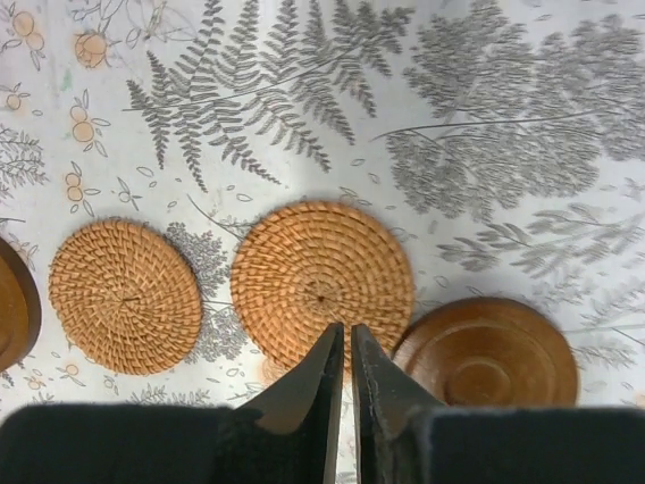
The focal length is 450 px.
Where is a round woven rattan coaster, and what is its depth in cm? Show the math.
Pixel: (124, 292)
Opposite edges: (67, 240), (184, 356)
Span in the image = √((184 - 67)² + (356 - 240)²) = 165 px
Actual span ≈ 9.8 cm
Depth = focal length · actual span / span in the image = 450 · 9.8 / 165 = 26.7 cm
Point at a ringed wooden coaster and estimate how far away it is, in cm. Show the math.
Pixel: (483, 351)
Opposite edges: (395, 351), (570, 351)
Span in the image = 570 - 395 = 175 px
Actual span ≈ 9.8 cm
Depth = focal length · actual span / span in the image = 450 · 9.8 / 175 = 25.2 cm
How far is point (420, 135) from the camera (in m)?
0.232
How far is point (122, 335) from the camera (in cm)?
27.8
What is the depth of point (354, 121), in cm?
23.4
